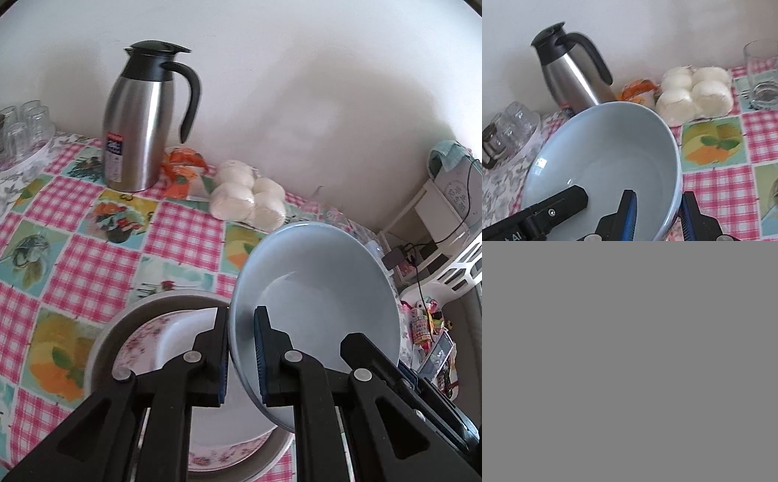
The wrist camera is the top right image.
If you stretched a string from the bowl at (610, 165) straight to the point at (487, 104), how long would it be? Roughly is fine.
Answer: 0.93 m
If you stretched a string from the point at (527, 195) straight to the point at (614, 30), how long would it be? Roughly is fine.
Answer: 0.51 m
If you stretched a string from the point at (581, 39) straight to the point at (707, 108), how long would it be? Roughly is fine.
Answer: 0.27 m
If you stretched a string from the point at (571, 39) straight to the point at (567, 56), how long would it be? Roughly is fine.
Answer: 0.04 m
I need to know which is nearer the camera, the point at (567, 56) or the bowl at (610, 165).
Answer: The bowl at (610, 165)
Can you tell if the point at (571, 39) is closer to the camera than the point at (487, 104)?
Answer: Yep
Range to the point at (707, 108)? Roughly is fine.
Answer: 0.41 m
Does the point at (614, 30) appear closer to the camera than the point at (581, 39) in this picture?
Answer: Nope
